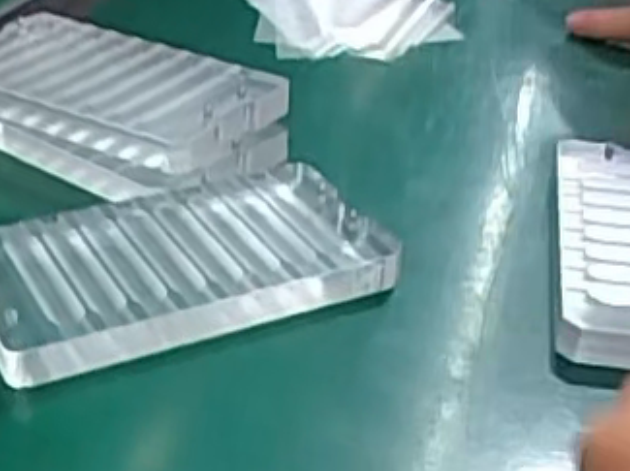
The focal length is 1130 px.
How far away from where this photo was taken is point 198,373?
1.003ft

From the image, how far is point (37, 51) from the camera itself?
437mm

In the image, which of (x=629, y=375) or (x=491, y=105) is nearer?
(x=629, y=375)

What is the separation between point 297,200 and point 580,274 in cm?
10.6

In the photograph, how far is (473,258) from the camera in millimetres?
358

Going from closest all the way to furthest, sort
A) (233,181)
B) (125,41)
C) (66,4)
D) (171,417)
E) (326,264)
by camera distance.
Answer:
(171,417)
(326,264)
(233,181)
(125,41)
(66,4)

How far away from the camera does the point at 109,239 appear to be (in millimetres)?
346

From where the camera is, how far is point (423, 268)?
0.354 meters

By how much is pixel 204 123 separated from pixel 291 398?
120 millimetres

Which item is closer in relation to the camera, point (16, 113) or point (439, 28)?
point (16, 113)

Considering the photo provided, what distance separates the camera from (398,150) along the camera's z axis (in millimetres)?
419

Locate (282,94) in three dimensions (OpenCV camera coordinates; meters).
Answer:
(-0.012, -0.051, 0.415)

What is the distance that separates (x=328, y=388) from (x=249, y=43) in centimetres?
25.6

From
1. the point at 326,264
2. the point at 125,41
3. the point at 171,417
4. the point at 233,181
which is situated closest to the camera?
the point at 171,417

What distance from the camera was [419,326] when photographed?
1.076 feet

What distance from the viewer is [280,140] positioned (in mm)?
408

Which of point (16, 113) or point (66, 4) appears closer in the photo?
point (16, 113)

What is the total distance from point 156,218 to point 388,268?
0.076 m

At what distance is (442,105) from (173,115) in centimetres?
12.3

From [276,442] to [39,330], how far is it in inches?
2.86

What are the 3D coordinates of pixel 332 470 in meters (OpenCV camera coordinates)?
(0.004, 0.057, 0.274)

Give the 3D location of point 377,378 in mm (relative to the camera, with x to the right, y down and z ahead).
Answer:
(17, 39, 308)

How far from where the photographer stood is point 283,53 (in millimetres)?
507
